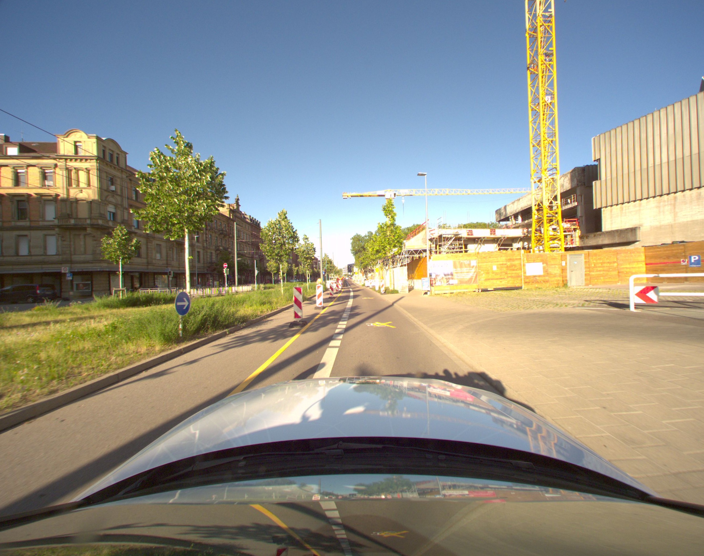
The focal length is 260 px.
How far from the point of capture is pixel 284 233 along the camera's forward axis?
17.5 m

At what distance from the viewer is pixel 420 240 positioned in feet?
126

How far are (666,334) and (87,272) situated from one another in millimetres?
45323

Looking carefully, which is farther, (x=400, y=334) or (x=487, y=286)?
(x=487, y=286)

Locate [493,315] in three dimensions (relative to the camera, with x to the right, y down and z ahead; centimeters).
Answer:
(441, 125, 849)

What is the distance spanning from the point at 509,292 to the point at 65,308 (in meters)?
26.8

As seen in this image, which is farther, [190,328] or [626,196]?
[626,196]

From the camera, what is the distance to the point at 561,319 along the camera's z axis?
23.5ft

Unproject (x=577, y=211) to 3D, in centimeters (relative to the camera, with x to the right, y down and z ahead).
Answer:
(3515, -1022, 4190)

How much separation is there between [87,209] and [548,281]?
4750 centimetres

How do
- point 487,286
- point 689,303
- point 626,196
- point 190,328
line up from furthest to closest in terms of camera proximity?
point 626,196
point 487,286
point 689,303
point 190,328

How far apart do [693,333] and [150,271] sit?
47.0 metres

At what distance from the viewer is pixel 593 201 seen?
36716mm

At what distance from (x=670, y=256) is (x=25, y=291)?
5426 cm

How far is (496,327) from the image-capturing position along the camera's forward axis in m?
6.77

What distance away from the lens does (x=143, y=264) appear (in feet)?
122

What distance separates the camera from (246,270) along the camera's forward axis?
6198cm

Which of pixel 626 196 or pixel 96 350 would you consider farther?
pixel 626 196

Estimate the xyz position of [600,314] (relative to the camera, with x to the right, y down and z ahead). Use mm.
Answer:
(6922, 1075, 7484)

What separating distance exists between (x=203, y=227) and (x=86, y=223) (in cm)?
3402

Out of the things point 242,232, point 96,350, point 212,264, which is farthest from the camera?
point 242,232

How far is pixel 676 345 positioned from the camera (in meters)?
4.38

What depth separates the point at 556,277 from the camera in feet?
60.1
